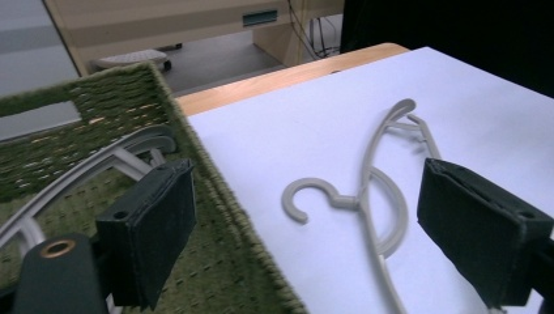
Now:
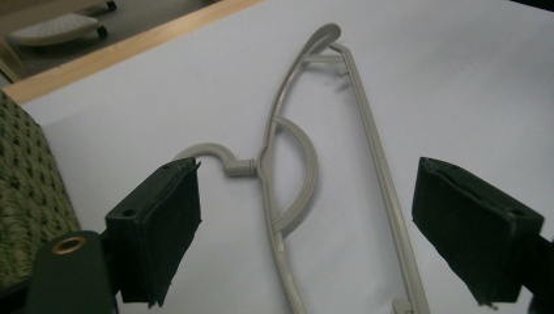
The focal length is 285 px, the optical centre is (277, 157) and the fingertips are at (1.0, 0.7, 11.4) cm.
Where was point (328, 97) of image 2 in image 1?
[406, 157]
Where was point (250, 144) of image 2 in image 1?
[347, 184]
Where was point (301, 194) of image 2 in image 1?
[396, 228]
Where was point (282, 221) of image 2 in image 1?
[384, 247]
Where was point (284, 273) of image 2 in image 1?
[388, 285]
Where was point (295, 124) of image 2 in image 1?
[385, 174]
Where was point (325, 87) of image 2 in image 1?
[403, 148]
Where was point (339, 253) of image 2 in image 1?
[429, 278]
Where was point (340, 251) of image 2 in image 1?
[430, 278]
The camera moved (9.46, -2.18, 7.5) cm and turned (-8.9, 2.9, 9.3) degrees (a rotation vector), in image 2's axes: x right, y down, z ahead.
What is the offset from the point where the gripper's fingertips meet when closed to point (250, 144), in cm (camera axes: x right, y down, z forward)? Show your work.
In image 1: (347, 184)
Lens distortion: small
With the camera's turn undone = (347, 184) rotated by (8.9, -2.9, -9.3) degrees = (332, 129)
Disparity in x = 332 − 250 = 82 px
Pixels from centre = 332 − 277 = 55 px
Depth = (focal length × move right − pixels from centre × move ahead) / disparity = (285 × 9.46 − 55 × 7.5) / 82 = (2696.1 − 412.5) / 82 = 2283.6 / 82 = 27.8 cm
Right of the camera = (x − centre x) × depth / focal length = (250 − 277) × 27.8 / 285 = -2.6 cm
Down from the camera = (y − centre y) × depth / focal length = (144 − 157) × 27.8 / 285 = -1.3 cm
From the fingertips = (right, down, depth) − fingertips = (-2.6, -1.3, 27.8) − (1.0, 0.7, 11.4) = (-3.6, -2.0, 16.4) cm
Between the fingers? no
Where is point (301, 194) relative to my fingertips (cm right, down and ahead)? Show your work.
In image 1: (396, 228)
Lens distortion: small
With the camera's turn undone = (396, 228) rotated by (8.9, -2.9, -9.3) degrees = (383, 164)
Disparity in x = 383 − 301 = 82 px
Pixels from centre = 383 − 277 = 106 px
Depth = (focal length × move right − pixels from centre × move ahead) / disparity = (285 × 9.46 − 106 × 7.5) / 82 = (2696.1 − 795) / 82 = 1901.1 / 82 = 23.2 cm
Right of the camera = (x − centre x) × depth / focal length = (301 − 277) × 23.2 / 285 = 2.0 cm
Down from the camera = (y − centre y) × depth / focal length = (194 − 157) × 23.2 / 285 = 3.0 cm
From the fingertips = (right, down, depth) − fingertips = (2.0, 3.0, 23.2) − (1.0, 0.7, 11.4) = (1.0, 2.3, 11.8) cm
Between the fingers? no
